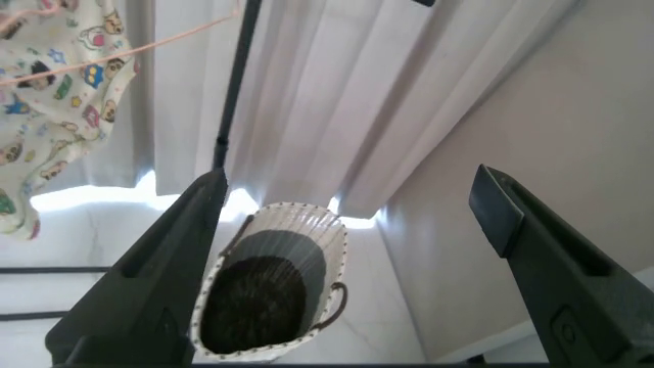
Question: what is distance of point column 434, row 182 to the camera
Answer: 142 centimetres

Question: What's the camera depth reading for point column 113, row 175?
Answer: 129 centimetres

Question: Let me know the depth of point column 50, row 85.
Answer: 52 centimetres

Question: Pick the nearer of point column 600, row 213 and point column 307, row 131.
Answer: point column 600, row 213

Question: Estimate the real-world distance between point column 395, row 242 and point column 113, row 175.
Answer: 127 centimetres

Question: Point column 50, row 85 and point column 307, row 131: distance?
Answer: 81 centimetres

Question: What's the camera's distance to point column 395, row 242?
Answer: 161 centimetres

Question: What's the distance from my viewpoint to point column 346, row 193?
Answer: 158 centimetres

